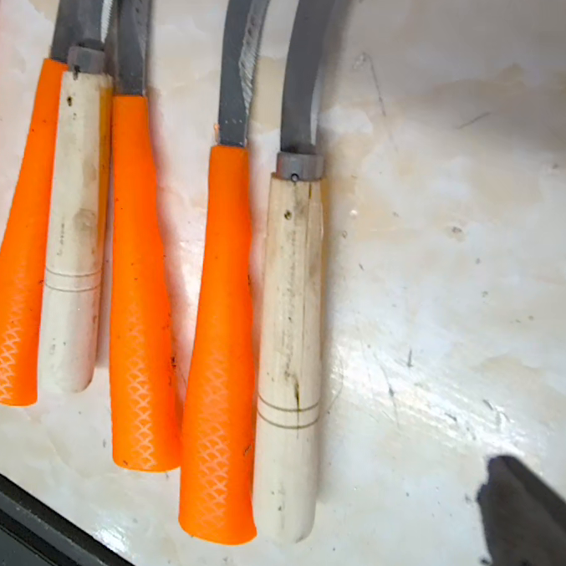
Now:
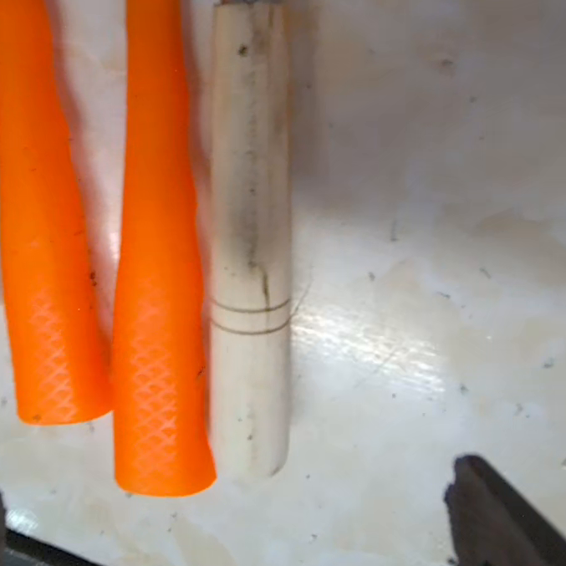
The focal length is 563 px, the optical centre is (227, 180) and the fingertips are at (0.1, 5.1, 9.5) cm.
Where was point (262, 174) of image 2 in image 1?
[297, 306]
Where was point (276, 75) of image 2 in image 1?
[312, 233]
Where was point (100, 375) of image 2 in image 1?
[174, 437]
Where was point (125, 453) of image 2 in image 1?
[187, 502]
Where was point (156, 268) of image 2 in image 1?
[218, 364]
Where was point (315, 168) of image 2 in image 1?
[347, 298]
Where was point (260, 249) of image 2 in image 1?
[294, 363]
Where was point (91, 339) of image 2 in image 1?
[169, 408]
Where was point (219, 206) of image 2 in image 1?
[266, 325]
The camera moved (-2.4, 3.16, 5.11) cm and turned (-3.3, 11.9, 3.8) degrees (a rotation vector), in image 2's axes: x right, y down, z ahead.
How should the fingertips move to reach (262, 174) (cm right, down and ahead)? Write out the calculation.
Match in image 1: (297, 306)
Lens distortion: small, but non-square pixels can throw off triangulation
Depth by eye ≈ 15.7 cm
Right of the camera = (x - centre x) · depth / focal length = (262 - 227) · 15.7 / 563 = 1.0 cm
Down from the camera = (y - centre y) · depth / focal length = (174 - 180) · 15.7 / 563 = -0.2 cm
From the fingertips = (right, down, depth) - fingertips = (1.0, -0.2, 15.7) - (0.1, 5.1, 9.5) = (0.9, -5.3, 6.2) cm
Would the fingertips close on that exact spot? no
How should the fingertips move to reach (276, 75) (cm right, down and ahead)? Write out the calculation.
Match in image 1: (312, 233)
Lens distortion: small, but non-square pixels can throw off triangulation
Depth by eye ≈ 15.5 cm
Right of the camera ≈ 1.3 cm
Down from the camera ≈ -2.7 cm
From the fingertips = (right, down, depth) - fingertips = (1.3, -2.7, 15.5) - (0.1, 5.1, 9.5) = (1.2, -7.8, 6.0) cm
Would the fingertips close on that exact spot? no
